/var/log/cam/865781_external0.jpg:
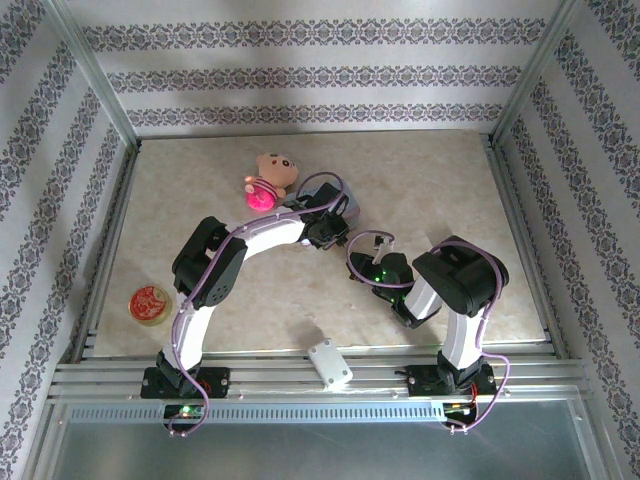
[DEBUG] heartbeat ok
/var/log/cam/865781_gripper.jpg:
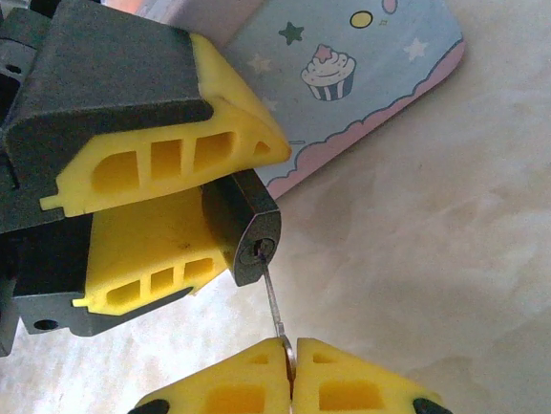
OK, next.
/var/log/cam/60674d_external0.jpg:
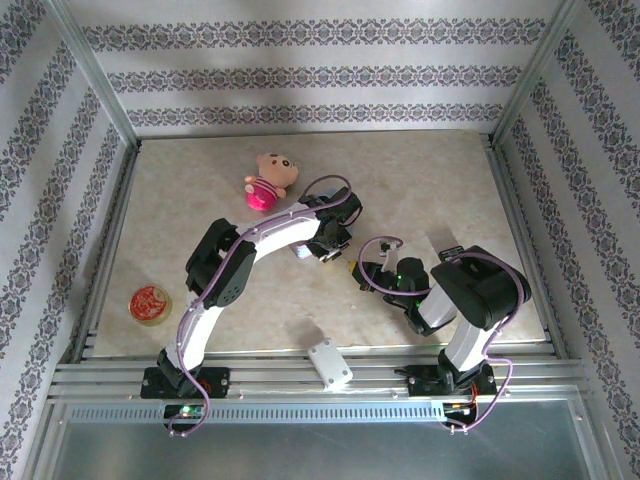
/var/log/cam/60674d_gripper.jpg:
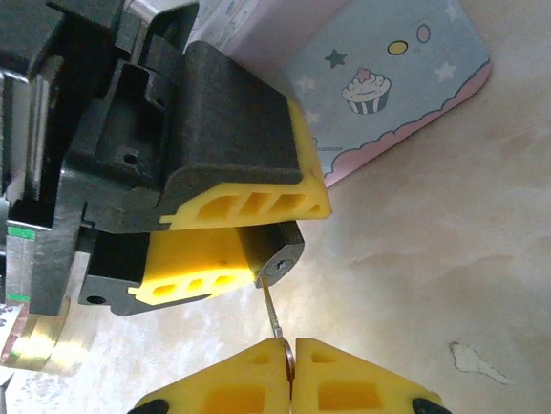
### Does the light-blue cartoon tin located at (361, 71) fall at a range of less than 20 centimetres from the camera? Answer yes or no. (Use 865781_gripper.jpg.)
Yes.

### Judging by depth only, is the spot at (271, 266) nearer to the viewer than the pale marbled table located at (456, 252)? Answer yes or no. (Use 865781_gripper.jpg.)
No.

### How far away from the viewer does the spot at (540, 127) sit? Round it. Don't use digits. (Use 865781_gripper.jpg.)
Ten centimetres.

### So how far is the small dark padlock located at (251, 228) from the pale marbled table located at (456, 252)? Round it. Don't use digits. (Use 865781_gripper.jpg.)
Five centimetres.

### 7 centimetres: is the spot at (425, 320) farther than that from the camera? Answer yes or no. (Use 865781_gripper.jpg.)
Yes.

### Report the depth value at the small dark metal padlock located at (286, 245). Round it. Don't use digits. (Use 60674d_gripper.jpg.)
Twelve centimetres.

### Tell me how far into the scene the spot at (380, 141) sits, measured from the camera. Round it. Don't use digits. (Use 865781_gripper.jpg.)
Fourteen centimetres.

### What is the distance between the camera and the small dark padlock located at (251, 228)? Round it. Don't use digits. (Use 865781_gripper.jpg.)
Nine centimetres.

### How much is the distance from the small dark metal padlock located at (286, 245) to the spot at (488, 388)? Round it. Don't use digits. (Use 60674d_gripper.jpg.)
Seven centimetres.

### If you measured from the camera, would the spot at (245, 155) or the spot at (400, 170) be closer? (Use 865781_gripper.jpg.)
The spot at (245, 155).

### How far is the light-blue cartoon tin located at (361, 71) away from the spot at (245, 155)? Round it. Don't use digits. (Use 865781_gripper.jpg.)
Five centimetres.

